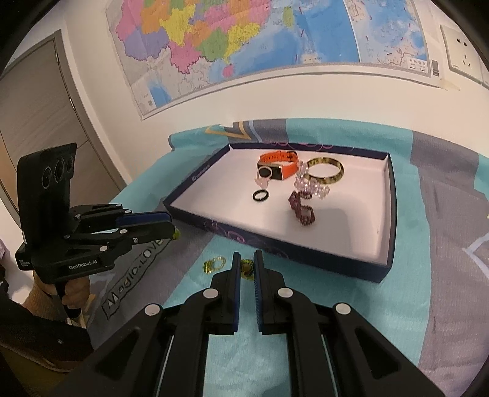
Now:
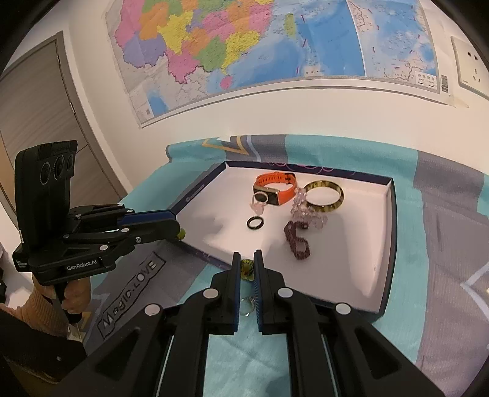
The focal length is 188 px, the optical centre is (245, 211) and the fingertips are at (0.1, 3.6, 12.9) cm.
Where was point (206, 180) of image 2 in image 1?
[211, 160]
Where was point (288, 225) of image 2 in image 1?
[293, 195]
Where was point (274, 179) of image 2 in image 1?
[277, 157]
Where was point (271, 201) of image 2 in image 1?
[275, 176]
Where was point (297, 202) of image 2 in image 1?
[300, 175]
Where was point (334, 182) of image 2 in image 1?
[334, 158]
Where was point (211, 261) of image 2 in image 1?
[219, 230]
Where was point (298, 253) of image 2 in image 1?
[303, 217]
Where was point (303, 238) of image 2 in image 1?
[307, 205]
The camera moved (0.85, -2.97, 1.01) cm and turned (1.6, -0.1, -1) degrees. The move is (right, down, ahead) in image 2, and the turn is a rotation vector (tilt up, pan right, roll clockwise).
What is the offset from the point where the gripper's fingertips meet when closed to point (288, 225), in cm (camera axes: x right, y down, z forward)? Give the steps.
Match in image 1: (293, 195)
Lens distortion: small
Without the rotation = (293, 195) rotated by (-1.6, 0.1, 1) degrees = (293, 201)
Shift in y = 201 − 225 = -24 px
Pixels from centre = 201 − 211 = -10 px
Depth = (focal length × move down − pixels from centre × move ahead) / shift = (188 × (-2.97) − (-10) × 1.01) / (-24) = (-558.36 − (-10.1)) / (-24) = -548.26 / (-24) = 22.8 cm
Right of the camera ≈ 5.4 cm
Down from the camera ≈ 1.7 cm
Offset = (right, down, depth) − fingertips = (5.4, 1.7, 22.8) − (0.1, 3.6, 12.9) = (5.3, -1.9, 9.9) cm
Between the fingers? no
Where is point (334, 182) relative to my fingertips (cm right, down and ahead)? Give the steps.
Match in image 1: (334, 158)
Lens distortion: too large to triangulate
Depth by eye ≈ 25.1 cm
Right of the camera ≈ 13.1 cm
Down from the camera ≈ -4.3 cm
Offset = (right, down, depth) − fingertips = (13.1, -4.3, 25.1) − (0.1, 3.6, 12.9) = (13.0, -7.9, 12.2) cm
Between the fingers? no
